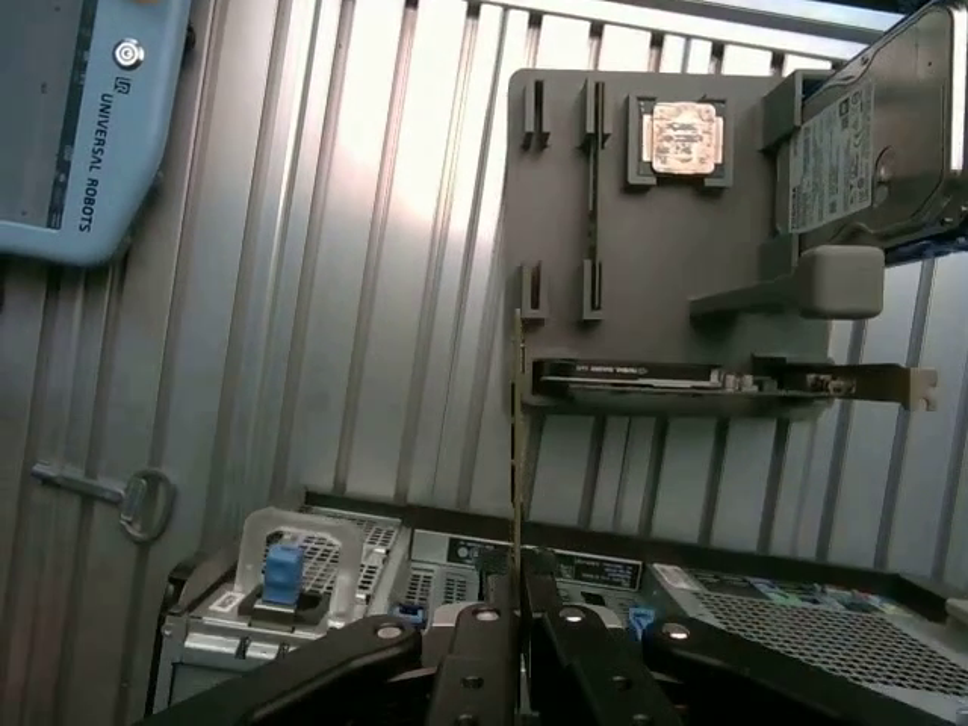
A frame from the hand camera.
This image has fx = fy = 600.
If you reflected this image in a mirror held along its bottom edge, would the reflection show the hard drive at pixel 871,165 to the left or right of the processor chip at pixel 684,132? -> right
Suppose the robot is aiming for the hard drive but is positioned above the processor chip at pixel 684,132 by mistake. To fix this, should it move right or left? -> right
